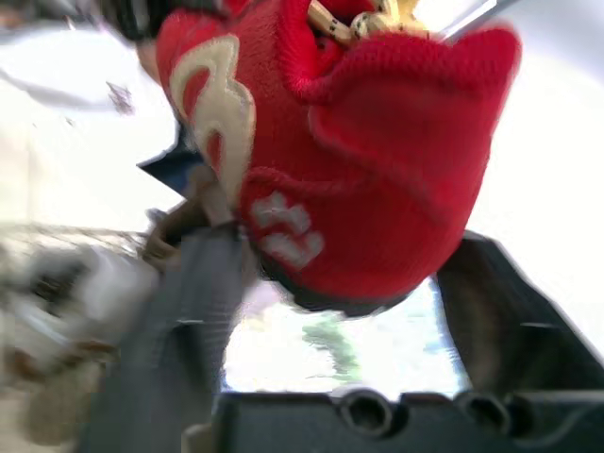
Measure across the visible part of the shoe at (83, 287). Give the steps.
Actual size ~ 7.2 cm
Opposite edges: (83, 246), (83, 358)
Size in the image = 358 - 246 = 112 px
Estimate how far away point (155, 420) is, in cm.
6.5
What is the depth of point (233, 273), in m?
0.084
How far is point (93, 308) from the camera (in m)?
0.209
